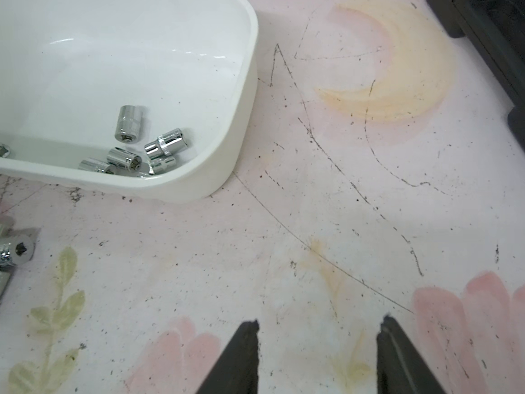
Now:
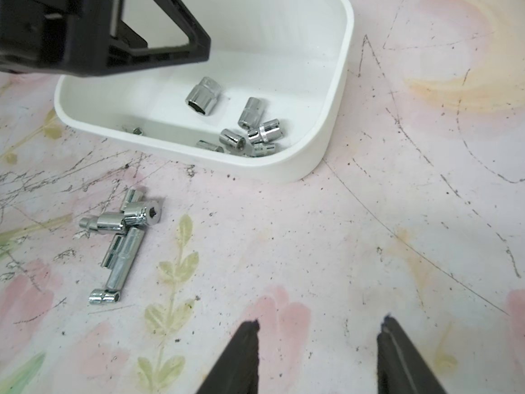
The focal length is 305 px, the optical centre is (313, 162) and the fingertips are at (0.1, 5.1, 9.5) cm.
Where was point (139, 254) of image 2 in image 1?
[2, 302]
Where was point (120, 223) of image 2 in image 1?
out of view
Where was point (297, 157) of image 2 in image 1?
[200, 171]
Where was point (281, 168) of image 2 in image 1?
[185, 184]
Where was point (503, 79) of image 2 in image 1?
[403, 89]
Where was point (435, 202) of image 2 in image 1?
[346, 210]
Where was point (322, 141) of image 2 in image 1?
[230, 153]
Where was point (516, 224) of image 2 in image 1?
[418, 225]
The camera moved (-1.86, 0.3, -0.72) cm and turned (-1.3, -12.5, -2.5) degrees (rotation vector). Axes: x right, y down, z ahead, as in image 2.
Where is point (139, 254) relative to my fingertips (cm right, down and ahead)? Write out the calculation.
Match in image 1: (2, 302)
Lens distortion: small
With the camera's turn undone = (2, 302) rotated by (1.3, 12.5, 2.5) degrees = (112, 261)
Disparity in x = 112 - 139 = -27 px
Pixels from centre = 112 - 313 = -201 px
Depth = (focal length · move right - pixels from centre · move ahead) / disparity = (305 · (-1.86) - (-201) · (-0.72)) / (-27) = (-567.3 - 144.72) / (-27) = -712.02 / (-27) = 26.4 cm
Right of the camera ≈ -15.0 cm
Down from the camera ≈ 7.4 cm
Offset = (right, down, depth) - fingertips = (-15.0, 7.4, 26.4) - (0.1, 5.1, 9.5) = (-15.1, 2.3, 16.9) cm
Would closing now pinch that exact spot? no
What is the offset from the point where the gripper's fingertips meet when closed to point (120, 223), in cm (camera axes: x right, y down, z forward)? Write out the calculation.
Match in image 1: out of view, so can't triangulate
Depth ≈ 25.9 cm
Right of the camera ≈ -16.4 cm
Down from the camera ≈ 4.8 cm
Offset = (right, down, depth) - fingertips = (-16.4, 4.8, 25.9) - (0.1, 5.1, 9.5) = (-16.5, -0.3, 16.4) cm
Would closing now pinch that exact spot? no
